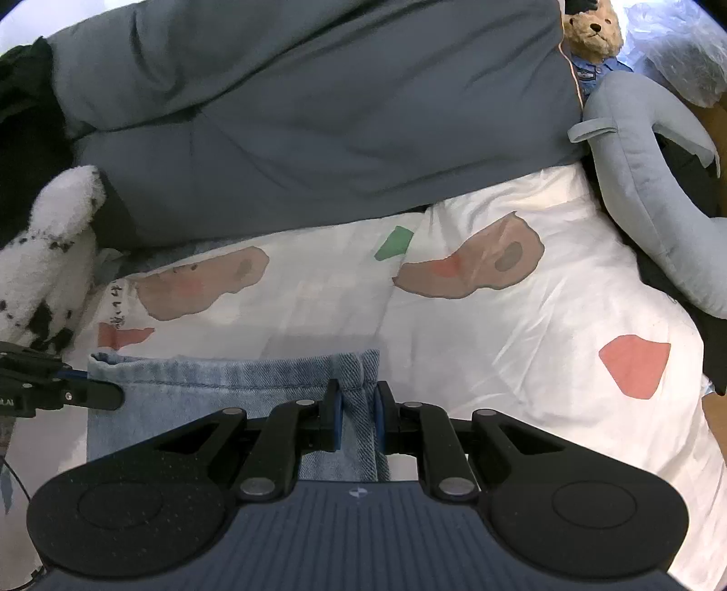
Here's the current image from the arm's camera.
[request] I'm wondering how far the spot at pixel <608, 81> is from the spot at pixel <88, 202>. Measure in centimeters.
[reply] about 66.0cm
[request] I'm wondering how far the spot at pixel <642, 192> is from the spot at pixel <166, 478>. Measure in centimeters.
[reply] about 37.7cm
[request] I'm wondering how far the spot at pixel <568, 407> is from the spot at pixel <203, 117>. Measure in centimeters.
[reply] about 49.3cm
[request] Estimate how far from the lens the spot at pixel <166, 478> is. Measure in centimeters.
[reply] about 5.4cm
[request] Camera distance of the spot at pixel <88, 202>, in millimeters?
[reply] about 324mm
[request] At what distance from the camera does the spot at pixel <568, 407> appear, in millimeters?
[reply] about 230mm
